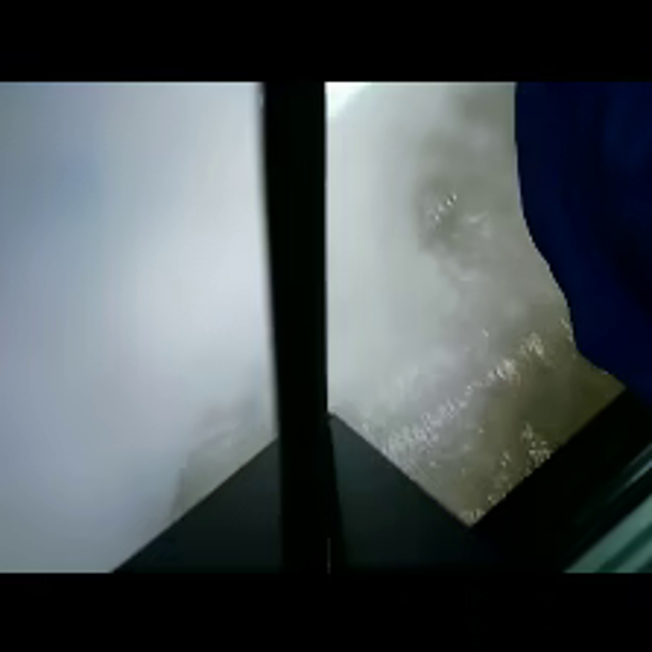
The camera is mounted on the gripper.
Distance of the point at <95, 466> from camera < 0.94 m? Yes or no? yes
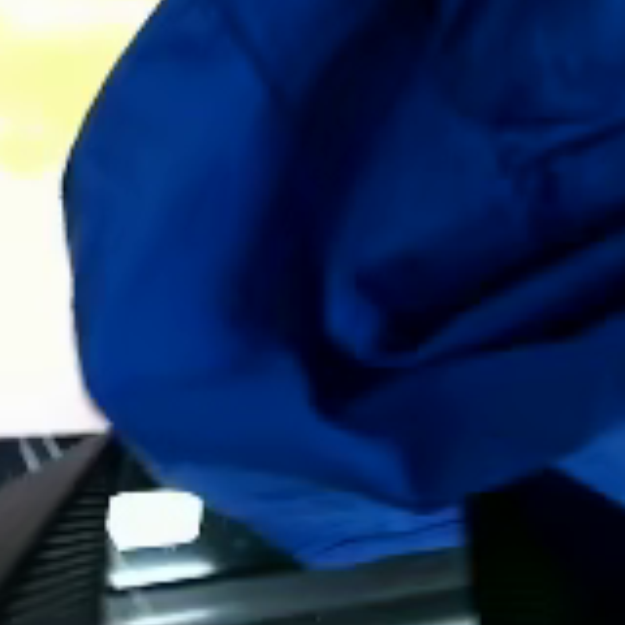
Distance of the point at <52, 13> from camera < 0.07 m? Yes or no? no
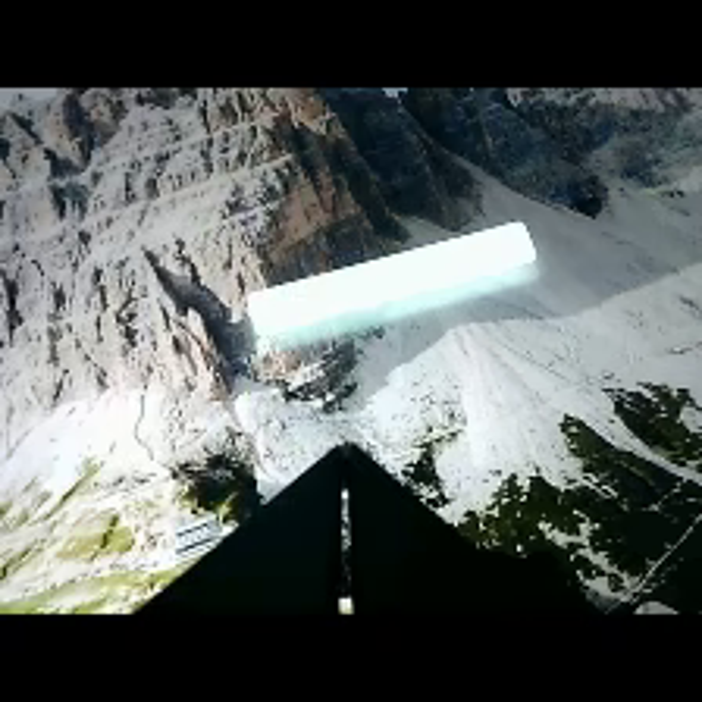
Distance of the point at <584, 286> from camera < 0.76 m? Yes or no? yes
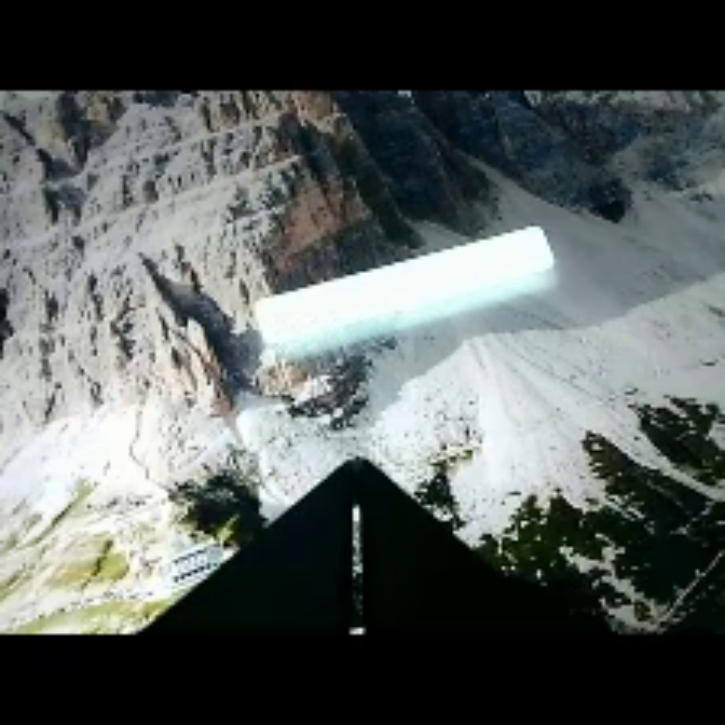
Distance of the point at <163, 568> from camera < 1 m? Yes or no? yes
